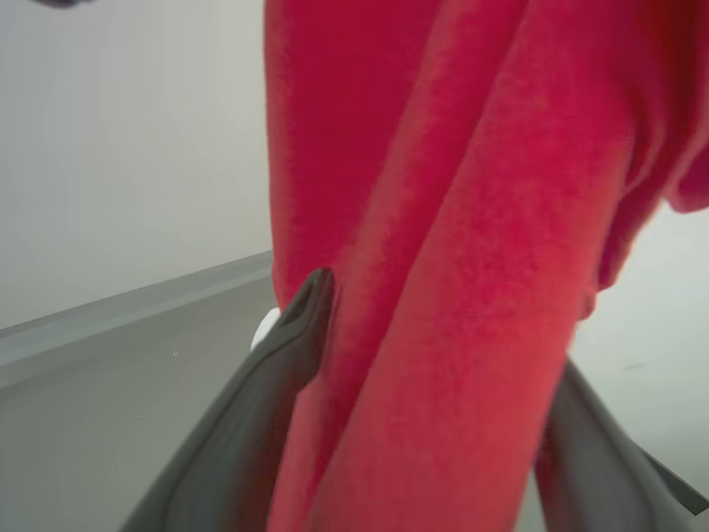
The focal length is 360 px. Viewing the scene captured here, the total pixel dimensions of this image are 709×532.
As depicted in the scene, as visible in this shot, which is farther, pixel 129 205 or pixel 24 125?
pixel 129 205

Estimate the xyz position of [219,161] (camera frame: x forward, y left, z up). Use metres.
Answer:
(0.764, 0.272, 0.212)

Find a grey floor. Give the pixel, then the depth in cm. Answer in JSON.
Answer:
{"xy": [62, 444], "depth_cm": 56.3}

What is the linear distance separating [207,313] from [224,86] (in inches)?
18.31

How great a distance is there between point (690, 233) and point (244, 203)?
85.6 cm

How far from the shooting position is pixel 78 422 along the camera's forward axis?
596mm

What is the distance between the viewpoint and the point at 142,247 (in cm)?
76.6

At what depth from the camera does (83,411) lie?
612 mm

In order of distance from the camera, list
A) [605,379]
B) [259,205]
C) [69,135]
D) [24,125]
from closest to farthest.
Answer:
[24,125] → [69,135] → [605,379] → [259,205]

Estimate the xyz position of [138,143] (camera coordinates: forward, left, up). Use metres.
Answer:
(0.655, 0.372, 0.211)

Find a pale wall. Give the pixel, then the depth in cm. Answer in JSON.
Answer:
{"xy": [62, 148], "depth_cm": 59.5}

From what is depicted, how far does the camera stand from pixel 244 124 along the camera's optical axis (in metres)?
0.751

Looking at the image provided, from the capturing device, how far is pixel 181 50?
61.2cm

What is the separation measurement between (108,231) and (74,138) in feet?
0.575

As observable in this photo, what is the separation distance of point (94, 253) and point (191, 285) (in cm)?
21.0

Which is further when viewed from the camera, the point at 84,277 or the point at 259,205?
the point at 259,205

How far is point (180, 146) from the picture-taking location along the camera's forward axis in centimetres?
70.0

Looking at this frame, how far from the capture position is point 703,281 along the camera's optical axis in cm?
52.5

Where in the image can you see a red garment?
[475,221]

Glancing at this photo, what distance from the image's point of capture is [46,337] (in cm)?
70.6
